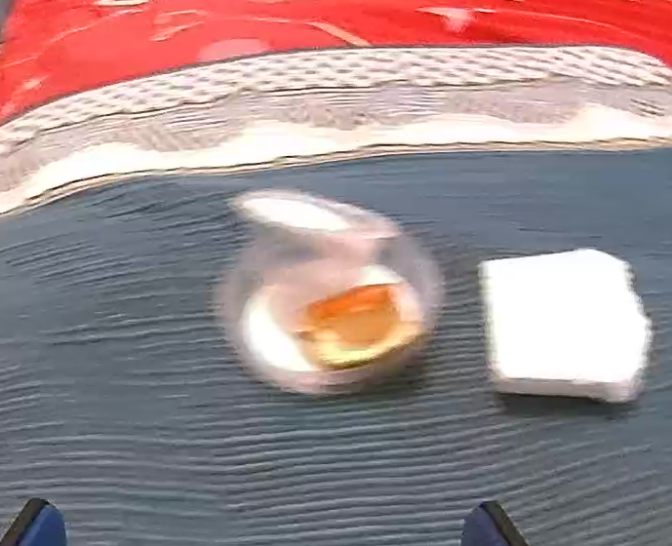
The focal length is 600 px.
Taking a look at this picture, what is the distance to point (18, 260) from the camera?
0.318 meters

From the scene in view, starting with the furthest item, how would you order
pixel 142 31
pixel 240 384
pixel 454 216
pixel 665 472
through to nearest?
pixel 142 31
pixel 454 216
pixel 240 384
pixel 665 472

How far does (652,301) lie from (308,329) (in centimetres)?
16.2

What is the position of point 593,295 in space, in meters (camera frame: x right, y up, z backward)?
(0.102, -0.007, -0.224)

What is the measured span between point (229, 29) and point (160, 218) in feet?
1.032

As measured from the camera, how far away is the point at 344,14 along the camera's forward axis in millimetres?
571

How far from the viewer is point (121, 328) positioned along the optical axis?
0.269 m

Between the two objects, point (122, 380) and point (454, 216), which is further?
point (454, 216)

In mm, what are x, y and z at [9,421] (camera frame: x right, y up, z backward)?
(-141, -62, -228)

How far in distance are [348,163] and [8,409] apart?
0.238 meters

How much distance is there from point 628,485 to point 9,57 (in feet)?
2.646

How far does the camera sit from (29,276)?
1.005 feet

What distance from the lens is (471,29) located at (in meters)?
0.532

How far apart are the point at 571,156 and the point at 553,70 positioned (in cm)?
13.9

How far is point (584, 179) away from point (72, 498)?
1.067 feet

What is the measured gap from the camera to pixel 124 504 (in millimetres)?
197

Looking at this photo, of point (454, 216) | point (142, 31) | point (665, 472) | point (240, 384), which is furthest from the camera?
point (142, 31)

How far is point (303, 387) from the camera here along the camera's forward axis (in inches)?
9.34

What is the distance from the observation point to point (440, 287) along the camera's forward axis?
273mm

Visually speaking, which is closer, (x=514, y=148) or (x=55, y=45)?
(x=514, y=148)

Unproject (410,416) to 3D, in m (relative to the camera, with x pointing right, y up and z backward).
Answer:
(0.029, -0.054, -0.225)

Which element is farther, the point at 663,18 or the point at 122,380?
the point at 663,18

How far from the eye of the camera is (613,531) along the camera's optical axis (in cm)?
17.6
